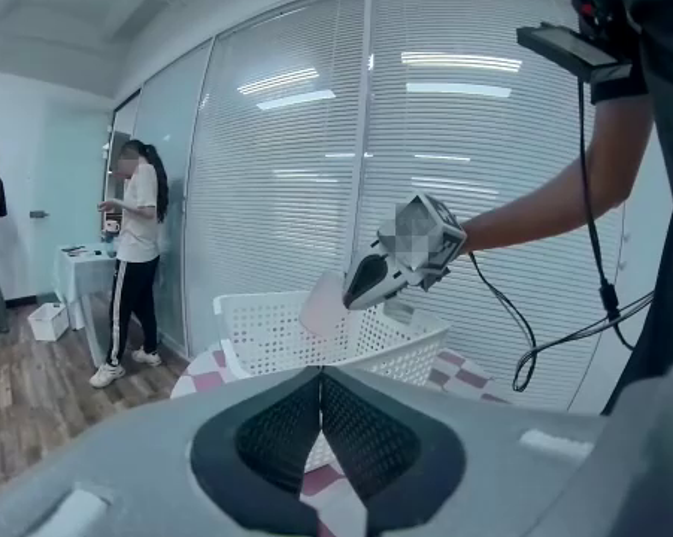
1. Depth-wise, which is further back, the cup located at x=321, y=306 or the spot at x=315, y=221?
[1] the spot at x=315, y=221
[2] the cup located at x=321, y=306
1
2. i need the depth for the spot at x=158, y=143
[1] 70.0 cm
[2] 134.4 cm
2
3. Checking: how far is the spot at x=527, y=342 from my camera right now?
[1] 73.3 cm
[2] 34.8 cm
1
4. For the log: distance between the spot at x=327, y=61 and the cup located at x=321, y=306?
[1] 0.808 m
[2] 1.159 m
2
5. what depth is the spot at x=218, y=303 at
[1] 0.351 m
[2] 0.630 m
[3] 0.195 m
1
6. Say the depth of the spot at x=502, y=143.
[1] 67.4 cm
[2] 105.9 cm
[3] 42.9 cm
1
